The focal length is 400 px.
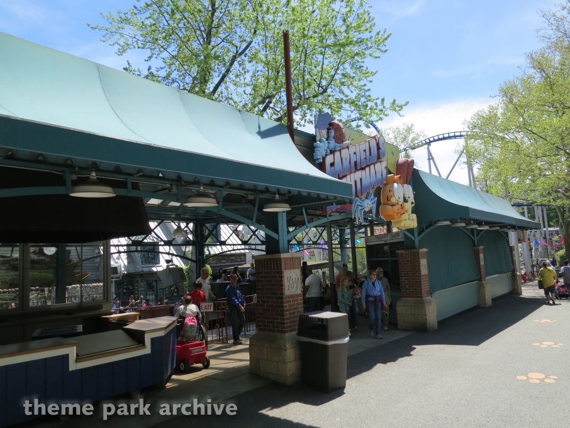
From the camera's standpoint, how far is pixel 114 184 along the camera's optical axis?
7.18 meters

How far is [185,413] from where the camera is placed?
5.75 meters

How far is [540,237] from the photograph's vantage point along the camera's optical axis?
159 ft

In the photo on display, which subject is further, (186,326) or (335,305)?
(335,305)

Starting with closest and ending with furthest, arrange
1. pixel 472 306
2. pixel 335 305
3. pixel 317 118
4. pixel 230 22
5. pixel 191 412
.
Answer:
pixel 191 412 → pixel 317 118 → pixel 335 305 → pixel 472 306 → pixel 230 22

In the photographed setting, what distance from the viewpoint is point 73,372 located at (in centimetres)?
562

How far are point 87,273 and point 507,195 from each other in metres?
33.8

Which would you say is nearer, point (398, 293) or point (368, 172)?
point (368, 172)

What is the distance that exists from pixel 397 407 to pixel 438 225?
9095 mm

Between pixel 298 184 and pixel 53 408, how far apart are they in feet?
14.9

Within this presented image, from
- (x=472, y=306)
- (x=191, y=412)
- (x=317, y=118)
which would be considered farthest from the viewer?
(x=472, y=306)

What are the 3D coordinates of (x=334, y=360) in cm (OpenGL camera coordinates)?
(80, -239, -657)

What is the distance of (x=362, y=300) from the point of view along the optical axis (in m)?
10.9

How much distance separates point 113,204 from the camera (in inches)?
322

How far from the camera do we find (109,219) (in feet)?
26.7

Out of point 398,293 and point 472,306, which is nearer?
point 398,293

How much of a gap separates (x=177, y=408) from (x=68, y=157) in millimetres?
3987

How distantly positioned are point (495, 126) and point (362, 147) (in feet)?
60.2

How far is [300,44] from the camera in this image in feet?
64.5

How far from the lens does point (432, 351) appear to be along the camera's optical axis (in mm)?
9094

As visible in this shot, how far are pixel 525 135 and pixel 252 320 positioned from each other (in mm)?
19859

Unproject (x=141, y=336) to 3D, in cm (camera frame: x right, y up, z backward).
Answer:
(-233, -199, -655)

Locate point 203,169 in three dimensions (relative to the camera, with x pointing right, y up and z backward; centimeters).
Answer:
(-99, 54, -490)
